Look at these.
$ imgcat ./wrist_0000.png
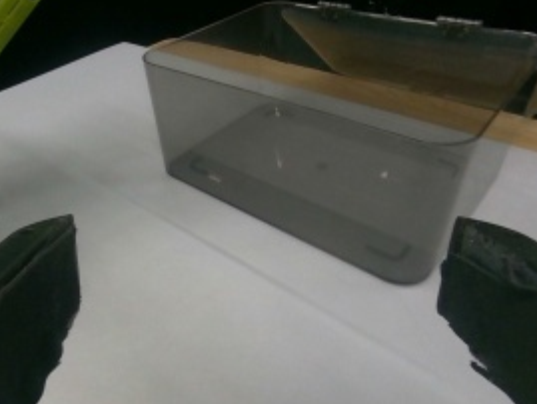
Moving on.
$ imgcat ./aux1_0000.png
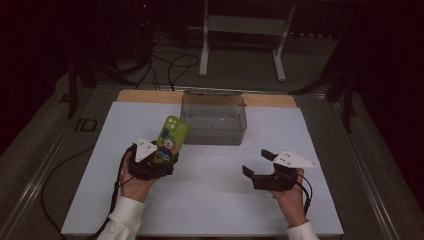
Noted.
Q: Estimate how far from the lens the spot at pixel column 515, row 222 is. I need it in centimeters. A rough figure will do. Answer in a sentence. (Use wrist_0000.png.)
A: The spot at pixel column 515, row 222 is at a depth of 31 cm.
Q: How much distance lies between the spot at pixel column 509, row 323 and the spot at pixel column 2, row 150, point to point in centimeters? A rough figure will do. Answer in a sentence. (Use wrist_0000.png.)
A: The distance separating the spot at pixel column 509, row 323 and the spot at pixel column 2, row 150 is roughly 45 cm.
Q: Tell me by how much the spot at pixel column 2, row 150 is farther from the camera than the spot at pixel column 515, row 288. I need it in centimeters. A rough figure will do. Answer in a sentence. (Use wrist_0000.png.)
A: Relative to the spot at pixel column 515, row 288, the spot at pixel column 2, row 150 is further back by 33 cm.
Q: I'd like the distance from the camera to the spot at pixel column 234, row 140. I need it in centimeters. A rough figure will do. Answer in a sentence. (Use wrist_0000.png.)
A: Along the camera's viewing axis, the spot at pixel column 234, row 140 is 29 cm out.
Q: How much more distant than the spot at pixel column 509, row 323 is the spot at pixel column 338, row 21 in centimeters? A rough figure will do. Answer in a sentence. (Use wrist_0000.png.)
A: The depth gap between the spot at pixel column 509, row 323 and the farther spot at pixel column 338, row 21 is 31 cm.
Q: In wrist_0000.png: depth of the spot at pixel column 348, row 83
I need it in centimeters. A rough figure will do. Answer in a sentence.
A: Measured from the camera, the spot at pixel column 348, row 83 is 44 cm away.
